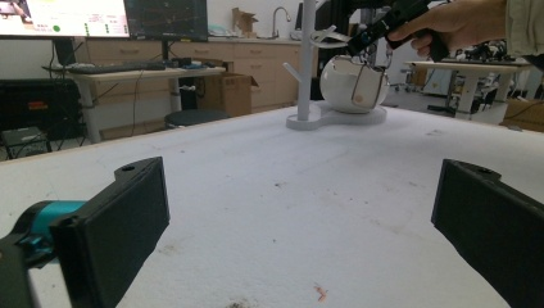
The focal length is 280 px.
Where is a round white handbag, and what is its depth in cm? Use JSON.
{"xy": [353, 82], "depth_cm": 51.0}
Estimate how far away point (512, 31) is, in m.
0.35
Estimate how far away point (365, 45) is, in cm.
43.3
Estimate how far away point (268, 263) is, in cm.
18.6
